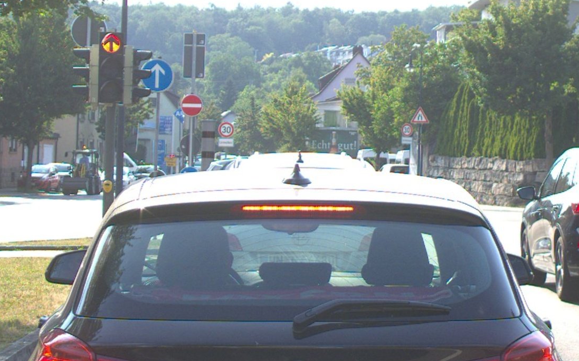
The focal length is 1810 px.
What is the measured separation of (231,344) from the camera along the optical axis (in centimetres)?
495

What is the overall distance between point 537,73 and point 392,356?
57.0 meters

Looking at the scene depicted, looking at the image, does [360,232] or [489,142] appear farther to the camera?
[489,142]

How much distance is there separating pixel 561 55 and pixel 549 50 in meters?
0.59

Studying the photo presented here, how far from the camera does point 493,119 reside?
75647 mm

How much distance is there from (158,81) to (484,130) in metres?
45.3

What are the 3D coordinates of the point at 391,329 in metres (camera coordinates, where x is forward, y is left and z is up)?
(4.97, -0.28, -0.41)

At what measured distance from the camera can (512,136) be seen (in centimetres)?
7167

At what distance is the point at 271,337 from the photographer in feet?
16.2

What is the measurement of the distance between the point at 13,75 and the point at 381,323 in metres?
75.0

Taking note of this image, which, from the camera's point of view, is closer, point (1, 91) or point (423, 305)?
point (423, 305)

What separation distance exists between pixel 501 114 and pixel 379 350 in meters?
70.0

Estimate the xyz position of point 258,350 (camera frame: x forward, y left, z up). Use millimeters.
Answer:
(4955, 84, -464)

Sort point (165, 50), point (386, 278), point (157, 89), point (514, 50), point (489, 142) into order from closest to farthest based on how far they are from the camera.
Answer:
point (386, 278) → point (157, 89) → point (165, 50) → point (514, 50) → point (489, 142)

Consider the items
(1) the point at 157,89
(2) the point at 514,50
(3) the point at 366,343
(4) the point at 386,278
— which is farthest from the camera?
(2) the point at 514,50

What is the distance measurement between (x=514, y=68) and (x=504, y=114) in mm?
12306

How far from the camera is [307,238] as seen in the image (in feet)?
17.1

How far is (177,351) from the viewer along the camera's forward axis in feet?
16.3

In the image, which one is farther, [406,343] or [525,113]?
[525,113]

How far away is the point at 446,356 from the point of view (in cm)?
488

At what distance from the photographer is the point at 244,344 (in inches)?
198

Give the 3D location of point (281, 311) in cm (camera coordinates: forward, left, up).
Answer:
(525, 2, -38)

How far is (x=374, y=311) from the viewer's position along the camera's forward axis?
524cm
